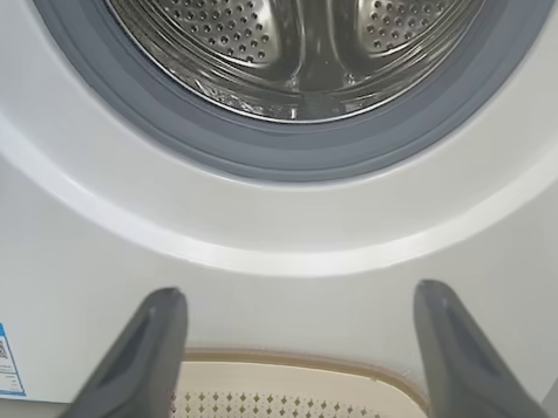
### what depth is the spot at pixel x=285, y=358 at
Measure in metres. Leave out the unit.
0.493

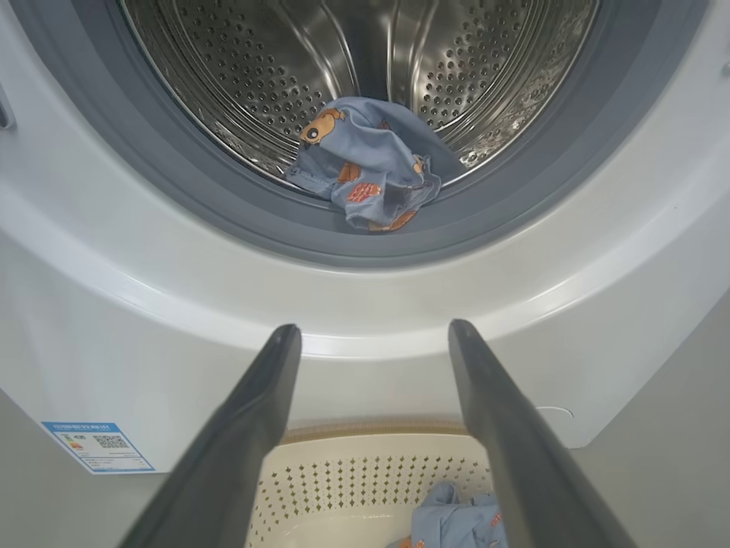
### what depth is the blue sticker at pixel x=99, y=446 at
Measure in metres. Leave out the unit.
0.356

